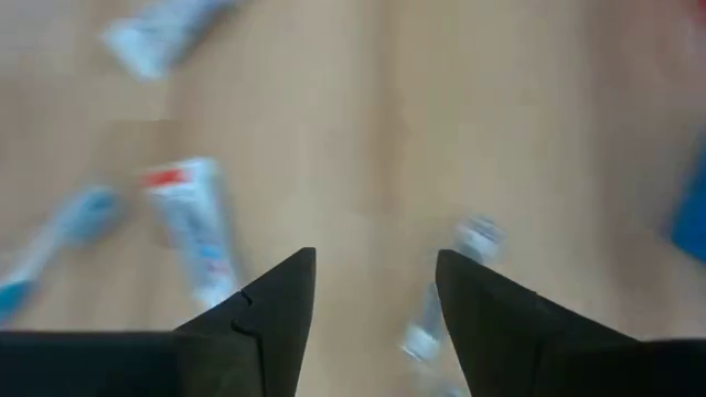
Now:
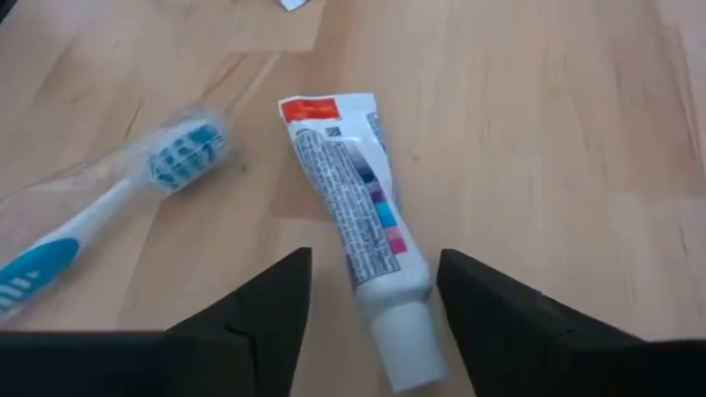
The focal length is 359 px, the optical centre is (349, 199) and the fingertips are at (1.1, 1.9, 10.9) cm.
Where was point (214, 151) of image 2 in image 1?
[108, 213]
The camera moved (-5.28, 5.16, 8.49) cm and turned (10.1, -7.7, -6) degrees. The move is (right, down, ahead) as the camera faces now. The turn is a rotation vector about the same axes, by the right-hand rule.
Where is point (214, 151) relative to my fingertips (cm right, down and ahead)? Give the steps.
Match in image 1: (108, 213)
Lens distortion: small
Without the rotation = (108, 213) rotated by (-10.1, 7.7, 6) degrees = (166, 252)
Disparity in y = 252 − 151 = 101 px
Pixels from centre = 252 − 199 = 53 px
Depth = (focal length × move down − pixels from centre × move ahead) ÷ disparity = (359 × 5.16 − 53 × 8.49) ÷ 101 = (1852.44 − 449.97) ÷ 101 = 1402.47 ÷ 101 = 13.9 cm
Right of the camera = (x − centre x) × depth ÷ focal length = (214 − 349) × 13.9 ÷ 359 = -5.2 cm
Down from the camera = (y − centre y) × depth ÷ focal length = (151 − 199) × 13.9 ÷ 359 = -1.9 cm
From the fingertips = (right, down, depth) − fingertips = (-5.2, -1.9, 13.9) − (1.1, 1.9, 10.9) = (-6.3, -3.8, 3.0) cm
Between the fingers? no
